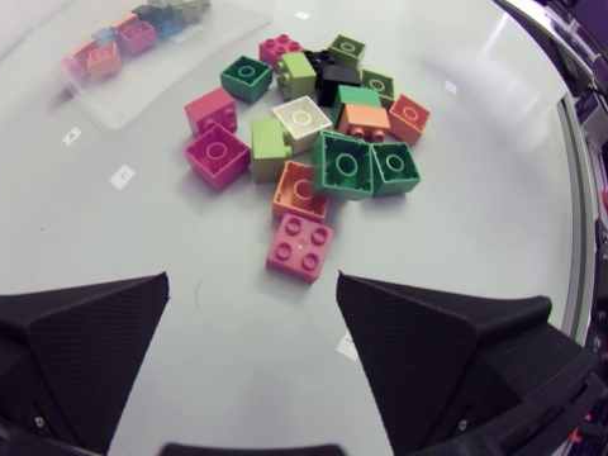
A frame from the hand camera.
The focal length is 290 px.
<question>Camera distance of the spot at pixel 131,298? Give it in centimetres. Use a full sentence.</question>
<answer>The estimated depth of the spot at pixel 131,298 from the camera is 7.2 cm.</answer>
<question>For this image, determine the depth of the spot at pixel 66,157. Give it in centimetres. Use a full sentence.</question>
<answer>From where the picture was taken, the spot at pixel 66,157 is about 17.9 cm away.</answer>
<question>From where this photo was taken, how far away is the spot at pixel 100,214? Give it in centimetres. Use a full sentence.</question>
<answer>The depth of the spot at pixel 100,214 is 16.9 cm.</answer>
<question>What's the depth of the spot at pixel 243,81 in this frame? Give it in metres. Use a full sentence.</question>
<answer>The estimated depth of the spot at pixel 243,81 from the camera is 0.207 m.</answer>
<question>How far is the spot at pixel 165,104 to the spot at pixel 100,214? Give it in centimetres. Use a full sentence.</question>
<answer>The Euclidean distance from the spot at pixel 165,104 to the spot at pixel 100,214 measures 11.1 cm.</answer>
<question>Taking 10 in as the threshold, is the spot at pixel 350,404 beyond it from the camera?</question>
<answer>no</answer>
